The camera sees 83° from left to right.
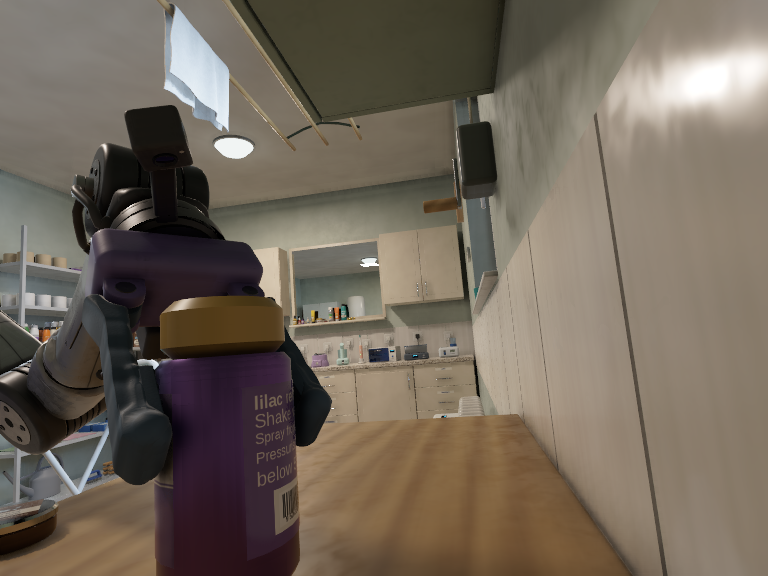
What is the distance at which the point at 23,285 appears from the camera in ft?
10.044

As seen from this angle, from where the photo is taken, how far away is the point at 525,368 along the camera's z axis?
2.017ft

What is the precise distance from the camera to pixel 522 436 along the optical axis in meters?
0.585

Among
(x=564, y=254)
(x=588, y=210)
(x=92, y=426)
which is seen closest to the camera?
(x=588, y=210)

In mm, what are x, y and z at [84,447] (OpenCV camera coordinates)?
(-2590, 1379, 3784)

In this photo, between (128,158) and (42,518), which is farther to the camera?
(42,518)

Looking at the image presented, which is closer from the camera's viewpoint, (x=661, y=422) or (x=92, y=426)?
(x=661, y=422)

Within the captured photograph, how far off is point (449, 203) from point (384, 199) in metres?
3.525

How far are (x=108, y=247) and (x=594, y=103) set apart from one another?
264mm

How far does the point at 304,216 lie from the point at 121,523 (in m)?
4.113

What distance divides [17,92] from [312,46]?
283.8 cm

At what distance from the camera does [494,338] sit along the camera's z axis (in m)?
1.189

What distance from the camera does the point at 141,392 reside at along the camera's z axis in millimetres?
170

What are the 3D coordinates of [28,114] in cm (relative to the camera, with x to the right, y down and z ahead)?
(-215.0, -104.9, 264.6)

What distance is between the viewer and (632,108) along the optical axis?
0.185 meters

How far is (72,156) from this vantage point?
320.7cm

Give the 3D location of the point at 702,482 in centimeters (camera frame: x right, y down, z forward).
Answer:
(11.6, 7.1, 15.9)

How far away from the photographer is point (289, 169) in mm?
3737

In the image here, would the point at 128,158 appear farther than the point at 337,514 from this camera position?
No

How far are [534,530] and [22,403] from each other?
48.4 centimetres

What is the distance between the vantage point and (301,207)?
4.368 metres

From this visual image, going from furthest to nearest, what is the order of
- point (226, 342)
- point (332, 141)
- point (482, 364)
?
point (332, 141), point (482, 364), point (226, 342)

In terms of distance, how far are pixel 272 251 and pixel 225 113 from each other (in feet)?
8.044
